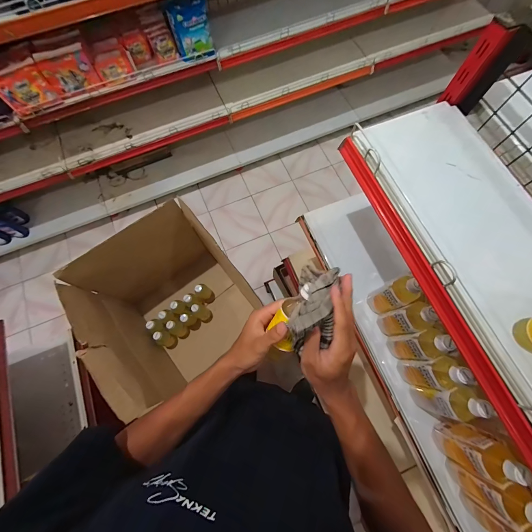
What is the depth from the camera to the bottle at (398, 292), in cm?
63.9
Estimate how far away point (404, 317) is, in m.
0.59
